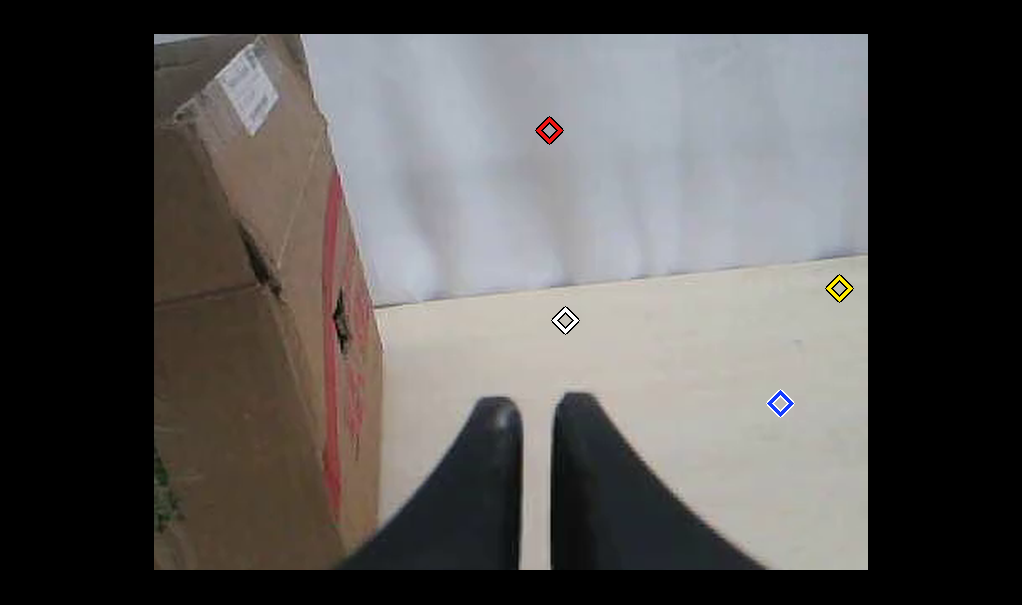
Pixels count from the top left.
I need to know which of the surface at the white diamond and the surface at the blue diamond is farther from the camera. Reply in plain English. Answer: The surface at the white diamond lies farther out.
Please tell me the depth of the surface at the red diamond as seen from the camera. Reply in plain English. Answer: The surface at the red diamond sits about 651mm away.
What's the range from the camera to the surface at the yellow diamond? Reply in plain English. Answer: 634mm from the camera.
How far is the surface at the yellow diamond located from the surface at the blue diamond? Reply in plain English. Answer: Close to 168mm.
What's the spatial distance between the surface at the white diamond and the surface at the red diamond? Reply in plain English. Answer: About 151mm.
